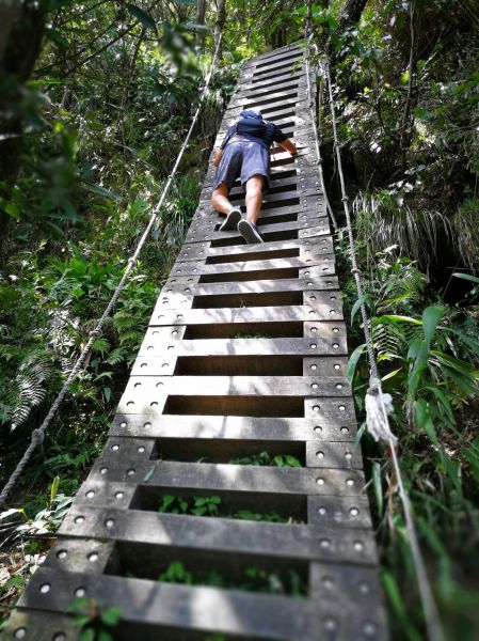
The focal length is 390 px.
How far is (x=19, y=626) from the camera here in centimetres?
112

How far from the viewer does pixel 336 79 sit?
15.2ft

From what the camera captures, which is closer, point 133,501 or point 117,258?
point 133,501

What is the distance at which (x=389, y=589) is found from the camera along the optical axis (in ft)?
2.83

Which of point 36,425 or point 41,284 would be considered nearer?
point 36,425

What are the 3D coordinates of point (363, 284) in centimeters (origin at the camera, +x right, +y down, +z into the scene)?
(88, -25, 273)

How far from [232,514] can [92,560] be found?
49 centimetres

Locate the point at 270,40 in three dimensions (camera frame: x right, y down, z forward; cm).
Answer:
(61, -553, 762)

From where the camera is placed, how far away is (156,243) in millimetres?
4098

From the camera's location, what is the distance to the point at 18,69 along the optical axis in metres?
1.06

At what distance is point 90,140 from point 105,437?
4.26m

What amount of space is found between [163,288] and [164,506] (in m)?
1.57

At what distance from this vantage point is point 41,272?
3.46 meters

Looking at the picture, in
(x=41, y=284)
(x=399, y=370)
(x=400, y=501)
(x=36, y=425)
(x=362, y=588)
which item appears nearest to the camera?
(x=362, y=588)

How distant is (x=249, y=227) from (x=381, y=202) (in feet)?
4.03

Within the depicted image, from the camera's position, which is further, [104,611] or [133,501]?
[133,501]

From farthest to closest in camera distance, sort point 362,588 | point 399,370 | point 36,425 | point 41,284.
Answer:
point 41,284
point 36,425
point 399,370
point 362,588

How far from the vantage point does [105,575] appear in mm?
1197

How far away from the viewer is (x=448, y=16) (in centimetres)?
353

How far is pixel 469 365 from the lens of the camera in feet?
6.34

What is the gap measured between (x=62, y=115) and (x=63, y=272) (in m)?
1.29

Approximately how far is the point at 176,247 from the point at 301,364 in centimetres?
242

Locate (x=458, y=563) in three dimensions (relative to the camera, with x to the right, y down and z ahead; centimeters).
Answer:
(42, 47, 74)
